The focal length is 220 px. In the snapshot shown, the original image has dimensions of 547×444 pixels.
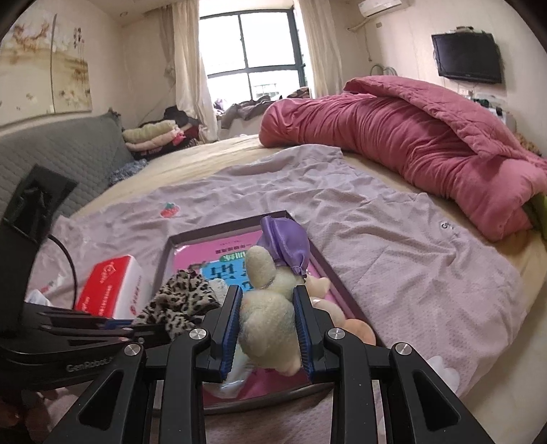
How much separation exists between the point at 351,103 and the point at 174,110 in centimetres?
240.8

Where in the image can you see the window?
(251, 53)

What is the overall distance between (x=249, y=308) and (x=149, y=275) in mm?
313

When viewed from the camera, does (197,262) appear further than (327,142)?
No

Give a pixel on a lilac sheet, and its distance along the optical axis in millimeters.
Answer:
[399,247], 302 millimeters

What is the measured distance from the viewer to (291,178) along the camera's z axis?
0.633 m

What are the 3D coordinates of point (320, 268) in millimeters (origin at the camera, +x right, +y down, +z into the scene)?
(64, 63, 291)

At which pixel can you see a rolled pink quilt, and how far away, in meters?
[416,138], 0.462 meters

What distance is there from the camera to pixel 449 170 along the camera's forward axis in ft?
1.165

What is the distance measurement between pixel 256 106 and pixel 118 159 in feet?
6.503

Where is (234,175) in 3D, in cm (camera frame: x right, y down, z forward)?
(-13.2, -15.8, 73.8)

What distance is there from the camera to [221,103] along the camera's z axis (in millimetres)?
2939

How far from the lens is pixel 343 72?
266.6cm

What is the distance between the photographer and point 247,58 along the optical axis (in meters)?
2.940

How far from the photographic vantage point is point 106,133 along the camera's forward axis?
4.246ft

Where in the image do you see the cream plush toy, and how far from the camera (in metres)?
(270, 304), 0.105 metres

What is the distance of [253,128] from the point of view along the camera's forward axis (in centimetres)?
288.3

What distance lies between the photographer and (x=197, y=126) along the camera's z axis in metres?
2.378

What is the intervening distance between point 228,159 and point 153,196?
18.82 inches

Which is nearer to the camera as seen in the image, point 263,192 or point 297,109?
point 263,192

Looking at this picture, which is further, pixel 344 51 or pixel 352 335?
pixel 344 51
